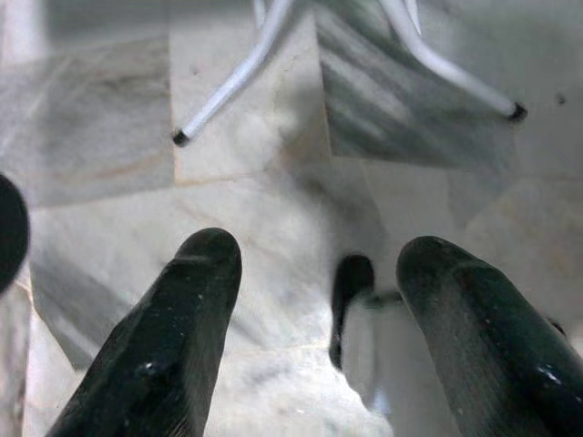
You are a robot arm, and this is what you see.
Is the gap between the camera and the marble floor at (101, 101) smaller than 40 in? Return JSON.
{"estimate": true}

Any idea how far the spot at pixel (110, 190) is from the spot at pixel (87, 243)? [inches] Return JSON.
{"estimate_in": 4.2}

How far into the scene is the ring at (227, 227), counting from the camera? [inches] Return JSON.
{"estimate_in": null}

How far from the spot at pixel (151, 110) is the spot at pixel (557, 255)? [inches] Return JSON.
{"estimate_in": 29.7}

